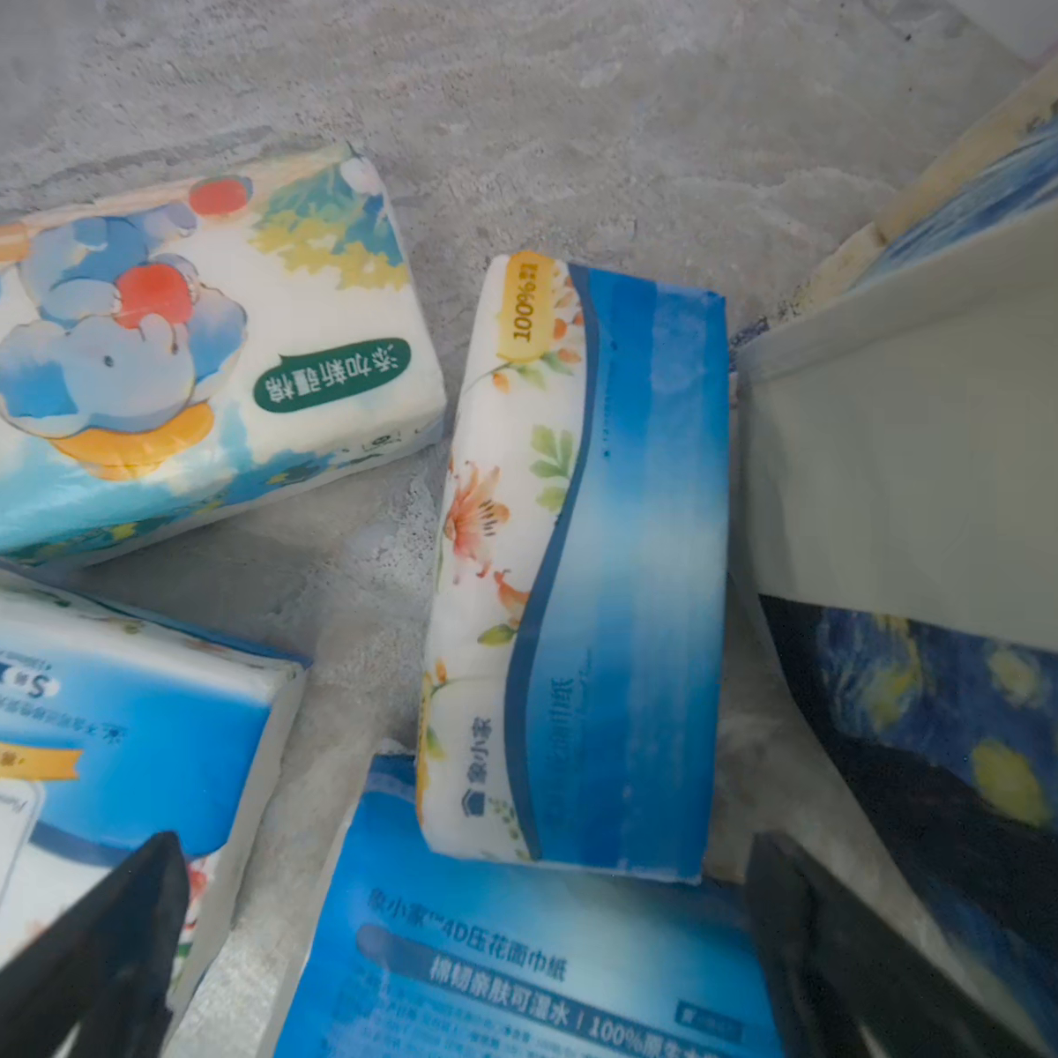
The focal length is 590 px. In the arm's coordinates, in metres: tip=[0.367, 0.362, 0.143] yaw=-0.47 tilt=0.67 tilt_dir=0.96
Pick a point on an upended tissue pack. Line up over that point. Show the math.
Upended tissue pack: at (573, 648)
Going straight down, the gripper lands at: (465, 809)
Gap right in the image: about 0.025 m
Gap up in the image: about 0.033 m
Image right, in the arm's axes = (cos(yaw), sin(yaw)) = (cos(-0.47), sin(-0.47)) = (0.892, -0.453)
Image up, in the arm's axes = (-sin(yaw), cos(yaw)) = (0.453, 0.892)
Move = gap right * image right + gap up * image up = 0.025 * (0.892, -0.453) + 0.033 * (0.453, 0.892) = (0.037, 0.018) m
Goal = tip + move = (0.367, 0.362) + (0.037, 0.018) = (0.404, 0.380) m
Distance to move = sqrt(0.037^2 + 0.018^2) = 0.041 m
Lined up before the move (within 0.02 m)? 0.041 >= 0.02, so no
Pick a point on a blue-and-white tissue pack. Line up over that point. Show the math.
Blue-and-white tissue pack: at (461, 957)
Going straight down, the gripper lands at: (465, 809)
Gap right in the image: about 0.002 m
Gap up in the image: about -0.037 m
Image right, in the arm's axes = (cos(yaw), sin(yaw)) = (cos(-0.47), sin(-0.47)) = (0.892, -0.453)
Image up, in the arm's axes = (-sin(yaw), cos(yaw)) = (0.453, 0.892)
Move = gap right * image right + gap up * image up = 0.002 * (0.892, -0.453) + (-0.037) * (0.453, 0.892) = (-0.015, -0.034) m
Goal = tip + move = (0.367, 0.362) + (-0.015, -0.034) = (0.352, 0.328) m
Distance to move = sqrt((-0.015)^2 + (-0.034)^2) = 0.037 m
Lined up before the move (within 0.02 m)? 0.037 >= 0.02, so no
